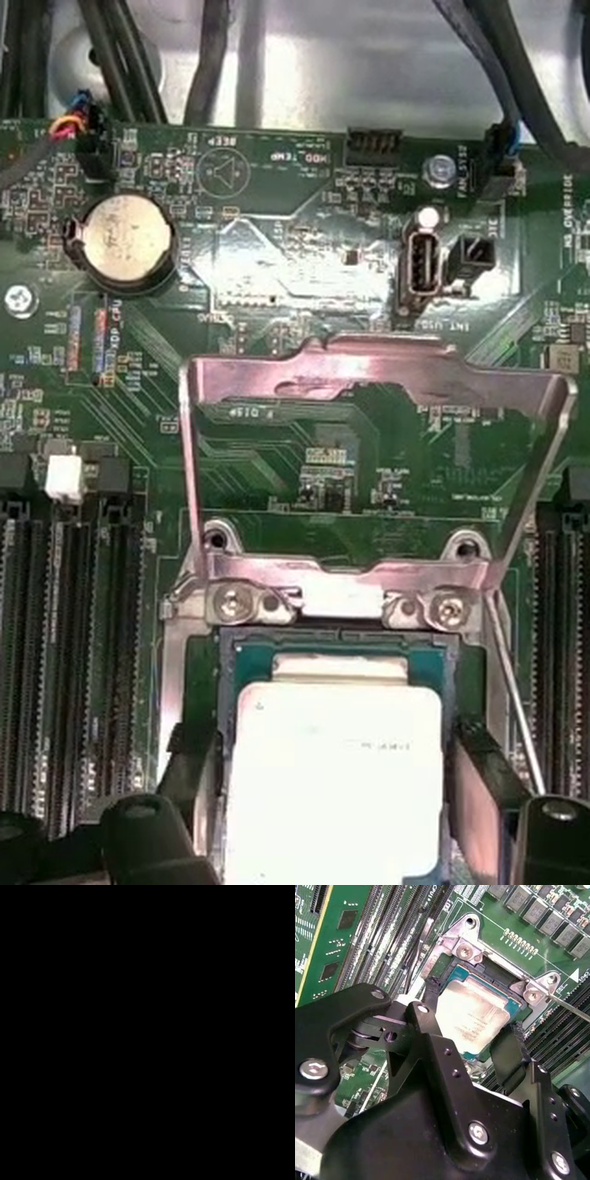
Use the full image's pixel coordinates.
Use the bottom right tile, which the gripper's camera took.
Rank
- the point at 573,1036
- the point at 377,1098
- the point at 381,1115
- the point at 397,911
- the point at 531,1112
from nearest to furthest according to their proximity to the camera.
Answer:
the point at 381,1115 < the point at 531,1112 < the point at 397,911 < the point at 573,1036 < the point at 377,1098

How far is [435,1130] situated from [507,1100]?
0.04 m

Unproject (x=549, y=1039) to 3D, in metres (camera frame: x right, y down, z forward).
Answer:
(0.070, 0.005, 0.157)

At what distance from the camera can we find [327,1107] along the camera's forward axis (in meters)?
0.06

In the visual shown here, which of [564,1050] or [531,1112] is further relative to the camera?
[564,1050]

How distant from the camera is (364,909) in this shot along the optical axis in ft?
0.39

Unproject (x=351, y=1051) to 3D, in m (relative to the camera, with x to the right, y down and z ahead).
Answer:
(-0.038, 0.008, 0.105)

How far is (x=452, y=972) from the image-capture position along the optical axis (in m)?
0.14

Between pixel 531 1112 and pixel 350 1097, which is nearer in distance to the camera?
pixel 531 1112

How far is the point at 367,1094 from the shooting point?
0.684ft

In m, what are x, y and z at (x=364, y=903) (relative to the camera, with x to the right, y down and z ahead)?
(-0.038, -0.062, 0.118)

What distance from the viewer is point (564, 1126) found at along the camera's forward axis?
82mm

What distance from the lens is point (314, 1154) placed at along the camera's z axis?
0.181 ft

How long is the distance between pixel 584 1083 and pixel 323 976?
174mm

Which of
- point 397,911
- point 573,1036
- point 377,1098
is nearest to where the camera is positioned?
point 397,911

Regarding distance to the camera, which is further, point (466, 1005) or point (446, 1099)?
point (466, 1005)

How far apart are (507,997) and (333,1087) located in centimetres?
10.8

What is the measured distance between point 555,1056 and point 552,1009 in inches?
1.45

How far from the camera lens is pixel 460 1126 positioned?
0.06m

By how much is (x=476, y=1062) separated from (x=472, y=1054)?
0.041ft

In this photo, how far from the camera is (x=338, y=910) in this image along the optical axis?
104 millimetres

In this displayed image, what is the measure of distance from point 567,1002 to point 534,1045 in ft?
0.12

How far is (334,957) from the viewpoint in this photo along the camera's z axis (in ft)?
0.41
